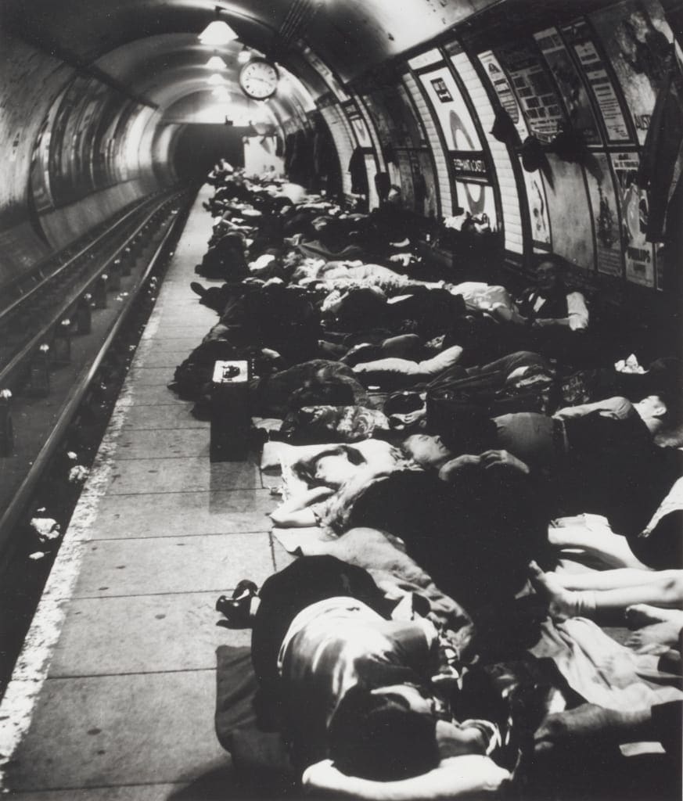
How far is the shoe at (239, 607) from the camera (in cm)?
392.0
